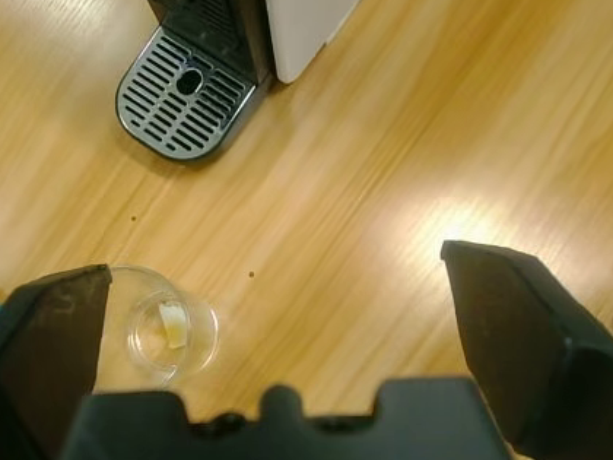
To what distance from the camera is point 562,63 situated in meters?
0.333

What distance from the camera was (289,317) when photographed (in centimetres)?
29.7

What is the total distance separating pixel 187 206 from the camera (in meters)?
0.316

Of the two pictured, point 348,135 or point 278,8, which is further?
point 348,135

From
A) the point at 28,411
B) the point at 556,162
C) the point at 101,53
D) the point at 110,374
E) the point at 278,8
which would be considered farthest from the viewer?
the point at 101,53

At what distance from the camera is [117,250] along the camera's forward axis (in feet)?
1.018

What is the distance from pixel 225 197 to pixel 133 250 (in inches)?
3.04

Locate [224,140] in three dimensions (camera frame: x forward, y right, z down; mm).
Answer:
(304, -56, -60)

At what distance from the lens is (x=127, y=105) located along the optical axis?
1.005ft

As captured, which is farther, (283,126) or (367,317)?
(283,126)

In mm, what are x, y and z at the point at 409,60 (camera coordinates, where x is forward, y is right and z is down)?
(336, 73, -119)

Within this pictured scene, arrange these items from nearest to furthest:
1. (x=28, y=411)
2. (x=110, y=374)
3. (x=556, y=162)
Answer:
(x=28, y=411) → (x=110, y=374) → (x=556, y=162)

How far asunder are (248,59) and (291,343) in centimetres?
18.5

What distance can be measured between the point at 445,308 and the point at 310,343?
95 mm

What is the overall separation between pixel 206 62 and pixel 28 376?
10.85 inches

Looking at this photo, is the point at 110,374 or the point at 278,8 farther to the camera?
the point at 110,374

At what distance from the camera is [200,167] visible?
1.059 feet

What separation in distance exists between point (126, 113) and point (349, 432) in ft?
1.000

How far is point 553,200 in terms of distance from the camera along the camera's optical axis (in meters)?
0.311

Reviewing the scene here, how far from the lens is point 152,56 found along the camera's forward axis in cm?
31.3

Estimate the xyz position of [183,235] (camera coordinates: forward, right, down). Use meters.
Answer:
(0.311, -0.089, 0.004)

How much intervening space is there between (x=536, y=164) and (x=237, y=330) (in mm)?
236

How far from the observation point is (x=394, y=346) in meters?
0.291
